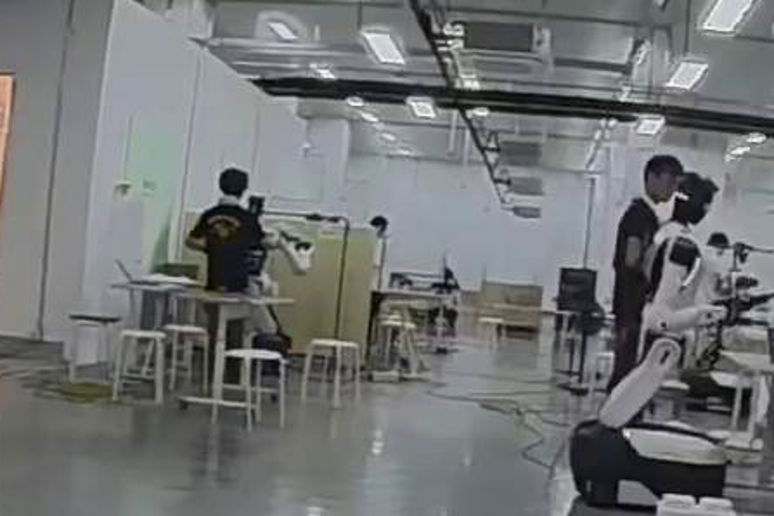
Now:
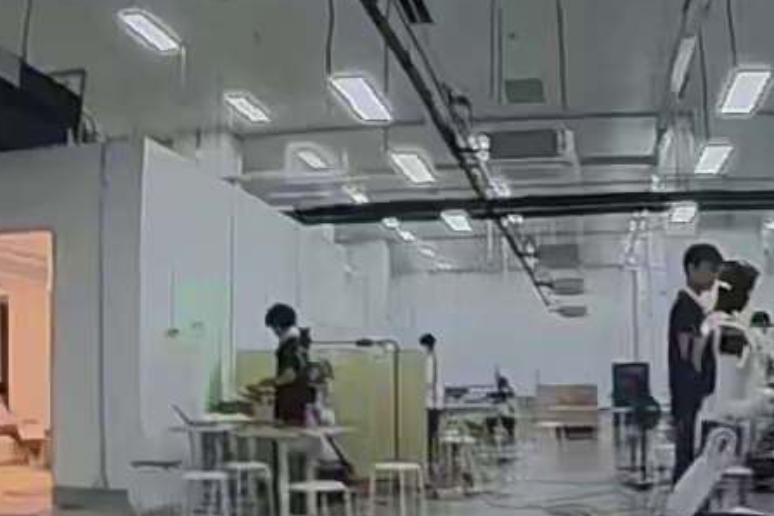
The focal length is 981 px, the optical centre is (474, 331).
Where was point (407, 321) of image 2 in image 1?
[361, 201]
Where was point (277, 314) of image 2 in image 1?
[231, 179]
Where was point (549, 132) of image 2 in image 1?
[526, 28]
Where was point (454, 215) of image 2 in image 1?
[420, 101]
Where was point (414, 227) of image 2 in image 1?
[378, 109]
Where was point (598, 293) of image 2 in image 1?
[555, 196]
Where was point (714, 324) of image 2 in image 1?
[667, 234]
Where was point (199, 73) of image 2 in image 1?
out of view
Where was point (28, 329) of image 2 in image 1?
out of view
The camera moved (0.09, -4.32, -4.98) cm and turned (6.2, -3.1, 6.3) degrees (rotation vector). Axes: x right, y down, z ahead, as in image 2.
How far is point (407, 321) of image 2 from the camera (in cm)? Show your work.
Same point in image 1: (361, 201)
Lens distortion: small
Without the rotation = (361, 201) rotated by (-6.2, 3.1, -6.3) degrees = (408, 318)
Shift in y = 318 - 321 = -3 px, too small to triangulate
Estimated depth ~ 820.4 cm
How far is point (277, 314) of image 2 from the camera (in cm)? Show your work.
Same point in image 1: (231, 179)
Lens distortion: small
Without the rotation = (231, 179) rotated by (-6.2, 3.1, -6.3) degrees = (280, 311)
Shift in x = 280 - 277 = 3 px, too small to triangulate
Estimated depth ~ 759.3 cm
